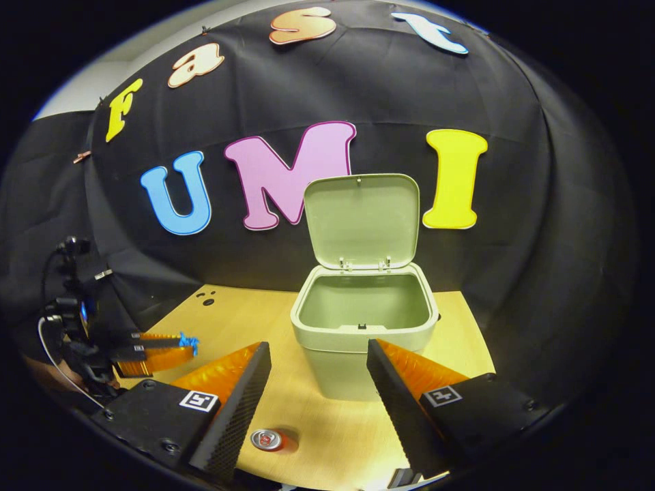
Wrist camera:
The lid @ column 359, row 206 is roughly 18.6 centimetres across.
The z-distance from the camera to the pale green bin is 43.2 centimetres.
